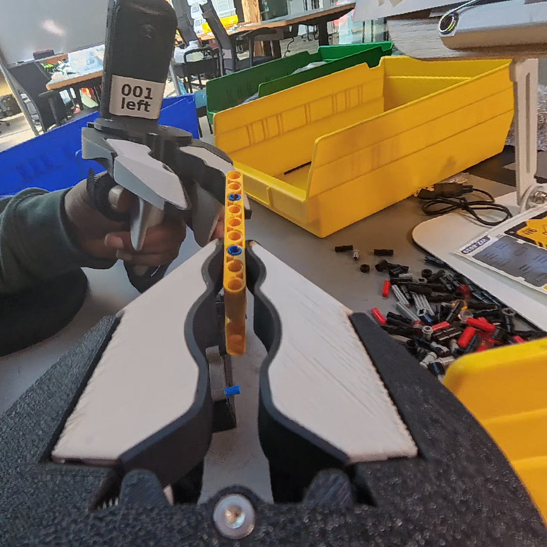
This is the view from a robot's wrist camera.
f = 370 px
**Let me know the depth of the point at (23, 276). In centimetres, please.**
Around 32.0 cm

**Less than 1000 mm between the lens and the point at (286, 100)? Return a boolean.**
True

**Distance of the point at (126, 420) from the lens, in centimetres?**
Around 6.6 cm

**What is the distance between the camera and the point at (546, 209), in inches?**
Around 13.1 in

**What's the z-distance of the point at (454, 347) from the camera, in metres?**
Around 0.238 m

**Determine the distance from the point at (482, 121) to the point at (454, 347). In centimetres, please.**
Around 28.7 cm

